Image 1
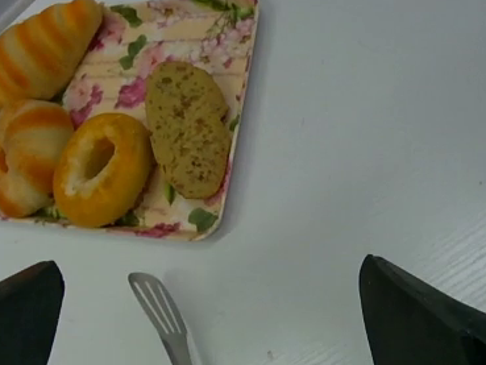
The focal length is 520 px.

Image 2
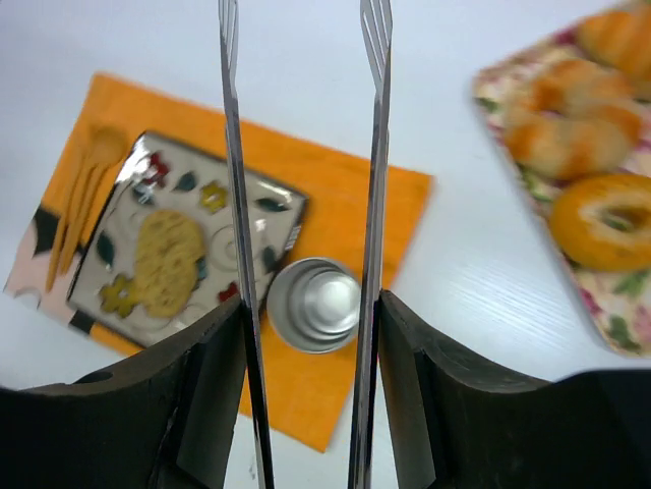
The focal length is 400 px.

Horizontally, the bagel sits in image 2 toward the right.
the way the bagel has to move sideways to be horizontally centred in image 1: right.
